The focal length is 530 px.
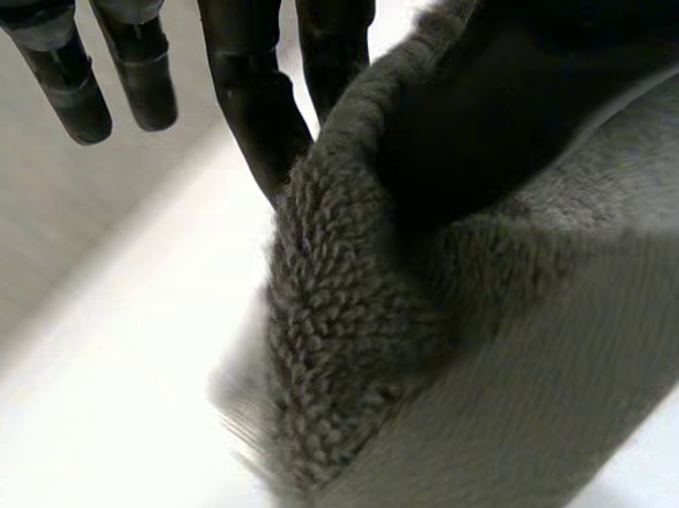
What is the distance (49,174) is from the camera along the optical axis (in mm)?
582

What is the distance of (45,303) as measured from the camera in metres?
0.610

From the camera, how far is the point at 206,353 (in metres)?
0.391

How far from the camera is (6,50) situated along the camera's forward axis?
1.748 ft

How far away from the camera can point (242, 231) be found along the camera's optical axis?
19.28 inches

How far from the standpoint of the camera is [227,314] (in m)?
0.410

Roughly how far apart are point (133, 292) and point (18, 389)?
167 millimetres

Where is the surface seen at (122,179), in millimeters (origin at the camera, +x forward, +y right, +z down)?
(629, -260, -90)

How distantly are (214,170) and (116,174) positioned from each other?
115 millimetres

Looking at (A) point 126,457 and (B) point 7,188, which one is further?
(B) point 7,188

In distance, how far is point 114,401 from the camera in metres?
0.419

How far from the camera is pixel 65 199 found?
598 mm

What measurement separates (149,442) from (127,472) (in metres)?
0.024

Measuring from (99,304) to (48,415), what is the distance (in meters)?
0.136

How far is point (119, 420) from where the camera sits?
1.305 ft

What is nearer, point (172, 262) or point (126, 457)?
point (126, 457)

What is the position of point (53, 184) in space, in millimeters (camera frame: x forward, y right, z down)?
(587, -323, -79)

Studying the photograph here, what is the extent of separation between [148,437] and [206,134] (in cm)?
42.1

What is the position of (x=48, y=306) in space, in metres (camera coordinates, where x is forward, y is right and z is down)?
(0.612, -0.348, 0.062)

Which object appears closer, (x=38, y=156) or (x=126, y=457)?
(x=126, y=457)

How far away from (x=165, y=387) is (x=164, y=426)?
3.8 cm
